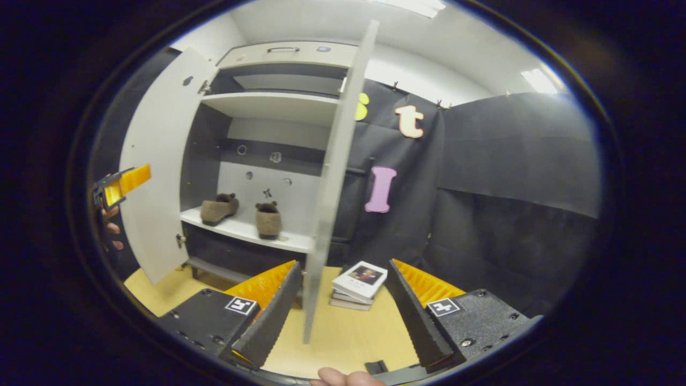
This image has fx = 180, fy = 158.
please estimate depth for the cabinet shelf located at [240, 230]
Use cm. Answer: 43.9
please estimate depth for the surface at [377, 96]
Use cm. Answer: 87.6
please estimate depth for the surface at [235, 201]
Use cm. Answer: 54.6
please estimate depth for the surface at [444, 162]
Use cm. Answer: 90.5
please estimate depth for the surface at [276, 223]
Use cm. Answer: 43.9
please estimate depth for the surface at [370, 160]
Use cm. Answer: 91.3
